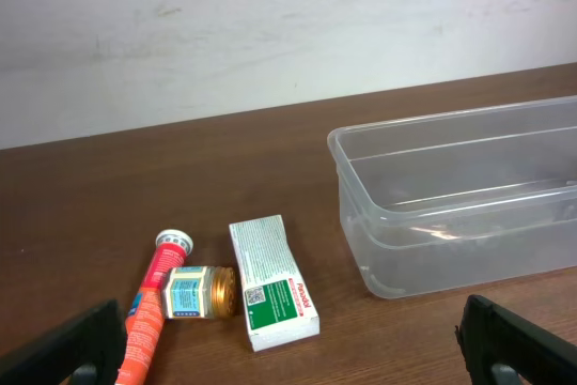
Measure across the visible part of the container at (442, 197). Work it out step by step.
True size ~ 15.7 cm
Opposite edges: (480, 108), (505, 277)
Apparent size = sqrt((505 - 480)**2 + (277 - 108)**2) = 171 px
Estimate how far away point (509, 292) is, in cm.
28.1
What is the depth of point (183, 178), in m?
0.452
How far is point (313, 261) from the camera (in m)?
0.323
